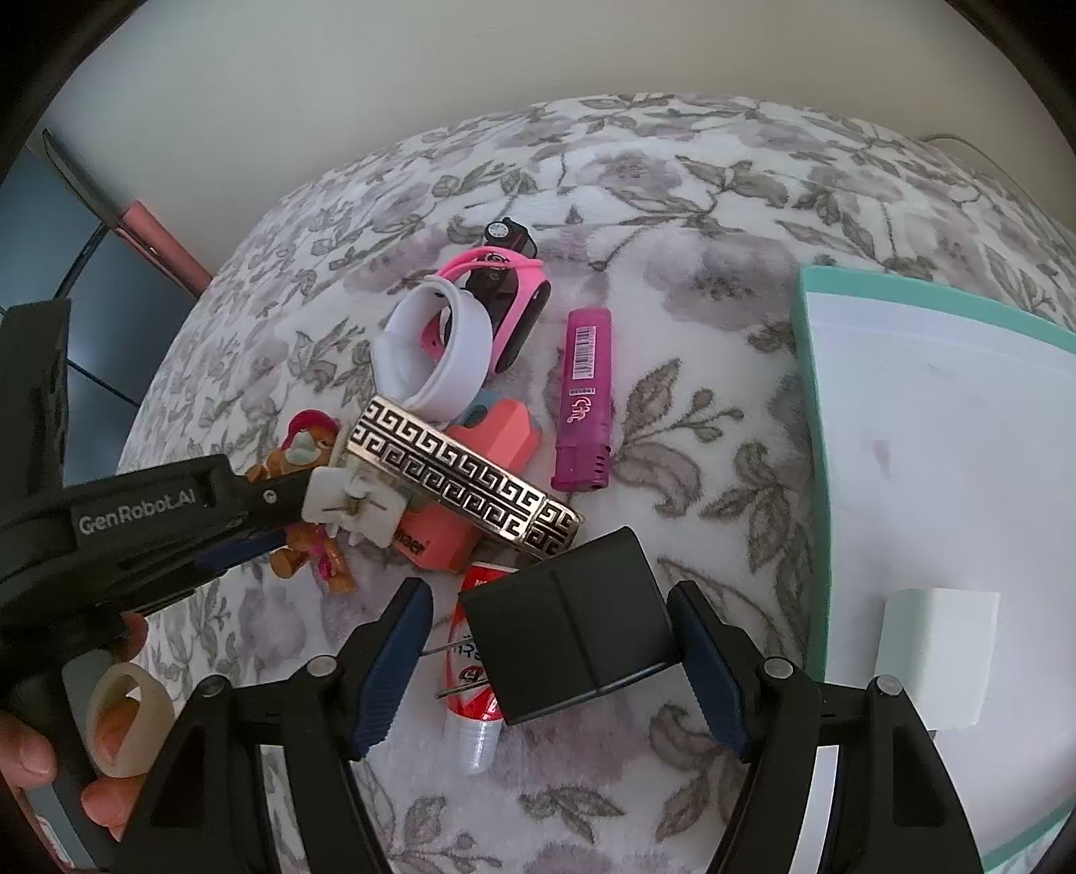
Moving at the same steady speed straight from the camera, which could the gripper reach first, the black toy car at (510,235) or the red-white tube at (485,706)? -> the red-white tube
By the rule that equal-sized things look smaller with distance, which of two equal-sized objects at these positions would seem largest, the black plug adapter at (572,625) or the magenta highlighter at (585,397)? -> the black plug adapter
